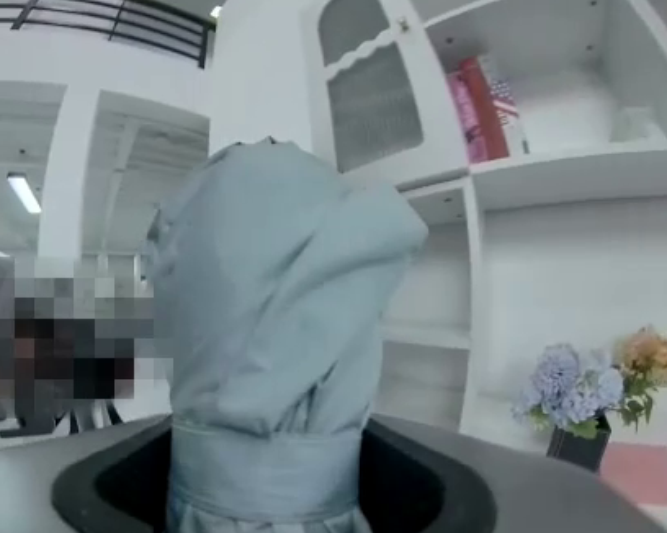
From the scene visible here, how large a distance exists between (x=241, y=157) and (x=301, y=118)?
991mm

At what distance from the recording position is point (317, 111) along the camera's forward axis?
52.4cm

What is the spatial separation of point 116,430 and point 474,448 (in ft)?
0.380

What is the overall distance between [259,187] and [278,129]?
108.9 cm

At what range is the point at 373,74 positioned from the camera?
44.0 centimetres

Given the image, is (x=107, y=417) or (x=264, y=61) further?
(x=264, y=61)

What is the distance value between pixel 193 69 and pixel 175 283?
2141 mm

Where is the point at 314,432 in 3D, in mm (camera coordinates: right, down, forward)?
(-4, 50, 66)

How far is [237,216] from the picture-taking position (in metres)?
0.074

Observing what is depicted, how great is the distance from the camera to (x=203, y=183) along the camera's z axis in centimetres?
8.0

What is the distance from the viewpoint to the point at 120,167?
69.58 inches

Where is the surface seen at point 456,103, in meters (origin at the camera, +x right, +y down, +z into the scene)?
(0.245, -0.305, 0.423)

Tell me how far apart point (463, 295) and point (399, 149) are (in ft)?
1.184

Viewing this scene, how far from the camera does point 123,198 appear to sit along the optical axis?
2.358 meters

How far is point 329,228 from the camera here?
3.09 inches

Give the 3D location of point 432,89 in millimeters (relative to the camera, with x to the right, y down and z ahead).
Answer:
(177, -294, 372)

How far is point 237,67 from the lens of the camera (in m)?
1.242

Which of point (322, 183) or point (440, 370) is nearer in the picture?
point (322, 183)

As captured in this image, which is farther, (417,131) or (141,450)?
(417,131)

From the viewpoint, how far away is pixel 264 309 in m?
0.068

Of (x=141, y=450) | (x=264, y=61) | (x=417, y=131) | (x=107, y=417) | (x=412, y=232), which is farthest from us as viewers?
(x=264, y=61)

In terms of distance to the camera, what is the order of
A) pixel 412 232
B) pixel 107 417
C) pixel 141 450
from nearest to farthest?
pixel 141 450
pixel 412 232
pixel 107 417

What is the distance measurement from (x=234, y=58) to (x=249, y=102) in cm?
54.0
